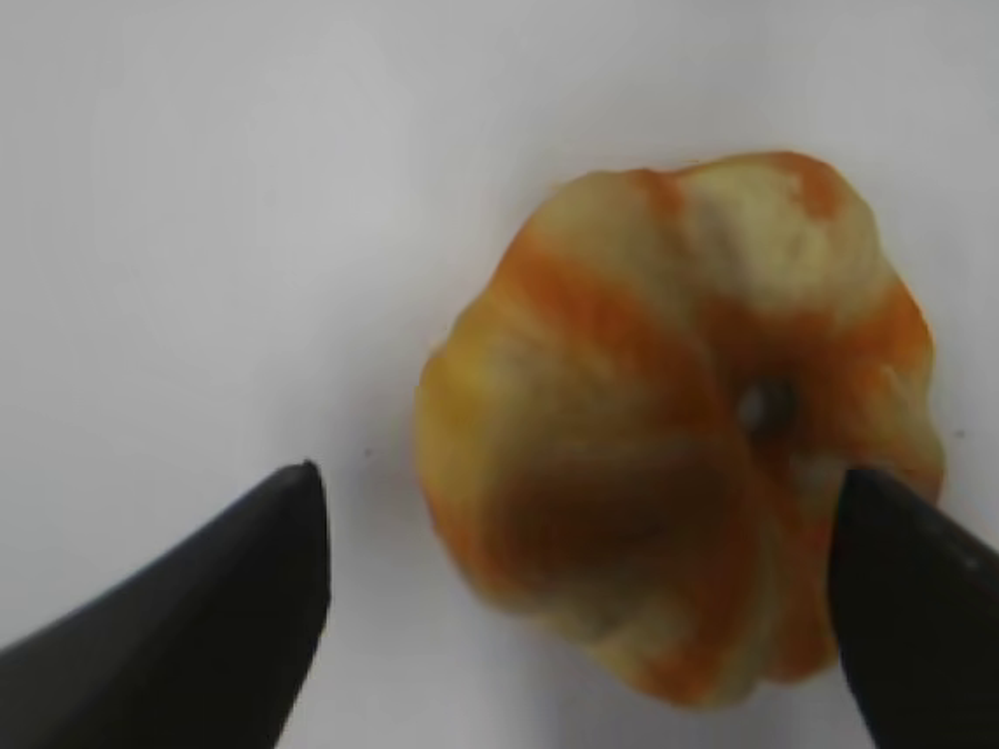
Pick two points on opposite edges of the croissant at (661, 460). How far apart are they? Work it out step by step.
Real size ~ 9.3 cm
Endpoints: (555, 630), (841, 176)
Size in the image = sqrt((841 - 555)**2 + (630 - 176)**2) = 537 px
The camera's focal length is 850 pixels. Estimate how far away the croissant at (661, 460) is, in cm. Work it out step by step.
Depth = focal length * real size / size in the image = 850 * 9.3 / 537 = 14.7 cm
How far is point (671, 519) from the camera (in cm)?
13.5
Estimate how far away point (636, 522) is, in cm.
13.4
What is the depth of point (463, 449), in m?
0.141
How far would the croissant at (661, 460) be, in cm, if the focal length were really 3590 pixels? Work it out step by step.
Depth = focal length * real size / size in the image = 3590 * 9.3 / 537 = 62.2 cm
